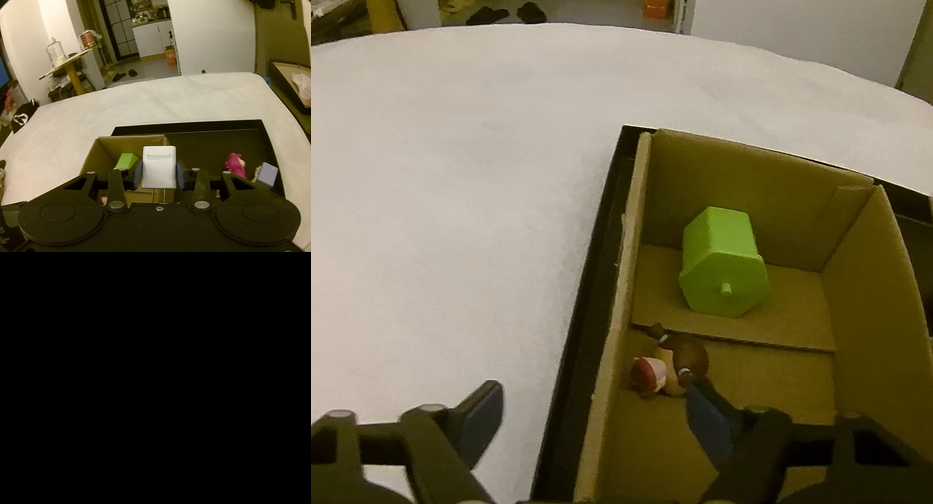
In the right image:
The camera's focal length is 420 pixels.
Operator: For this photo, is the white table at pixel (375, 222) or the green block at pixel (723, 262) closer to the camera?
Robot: the green block
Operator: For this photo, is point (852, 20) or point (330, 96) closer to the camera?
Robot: point (330, 96)
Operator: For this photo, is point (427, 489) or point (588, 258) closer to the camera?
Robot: point (427, 489)
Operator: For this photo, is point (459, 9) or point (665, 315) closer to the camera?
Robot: point (665, 315)
